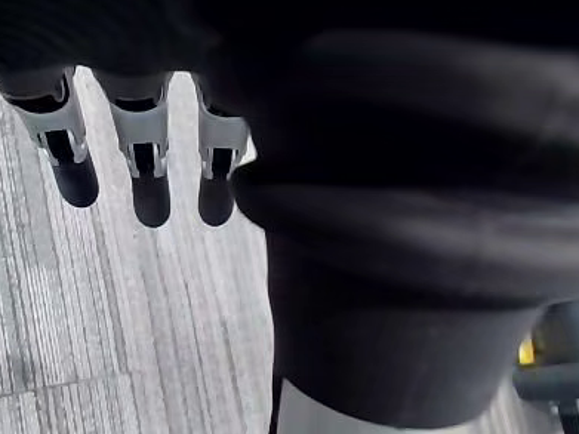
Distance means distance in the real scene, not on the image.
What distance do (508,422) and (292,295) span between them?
0.96 metres

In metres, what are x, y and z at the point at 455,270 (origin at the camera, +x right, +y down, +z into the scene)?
(0.022, 0.008, 0.063)

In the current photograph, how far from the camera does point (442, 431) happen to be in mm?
78

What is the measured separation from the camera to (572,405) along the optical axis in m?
1.09

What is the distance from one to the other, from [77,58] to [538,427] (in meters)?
1.10

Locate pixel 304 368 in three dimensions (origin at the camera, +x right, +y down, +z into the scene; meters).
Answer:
(0.003, 0.027, 0.078)

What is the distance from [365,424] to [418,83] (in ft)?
0.18

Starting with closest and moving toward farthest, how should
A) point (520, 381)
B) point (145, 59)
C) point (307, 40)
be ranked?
point (307, 40) → point (145, 59) → point (520, 381)

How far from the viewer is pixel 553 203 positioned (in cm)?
6.6

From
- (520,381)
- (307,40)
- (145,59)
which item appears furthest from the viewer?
(520,381)

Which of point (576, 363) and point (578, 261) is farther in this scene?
point (576, 363)

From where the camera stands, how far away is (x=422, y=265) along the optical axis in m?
0.06

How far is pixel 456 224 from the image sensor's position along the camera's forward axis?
0.06 meters

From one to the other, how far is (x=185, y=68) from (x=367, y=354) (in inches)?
2.21

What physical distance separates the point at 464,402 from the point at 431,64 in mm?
55

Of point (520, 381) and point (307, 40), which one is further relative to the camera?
point (520, 381)

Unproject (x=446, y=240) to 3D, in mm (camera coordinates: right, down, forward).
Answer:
(21, 4, 63)

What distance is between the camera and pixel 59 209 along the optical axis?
393mm

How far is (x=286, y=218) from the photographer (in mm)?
68

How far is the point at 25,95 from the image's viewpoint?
0.10 metres

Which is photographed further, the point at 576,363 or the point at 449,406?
the point at 576,363

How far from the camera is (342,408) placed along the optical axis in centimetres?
7.5
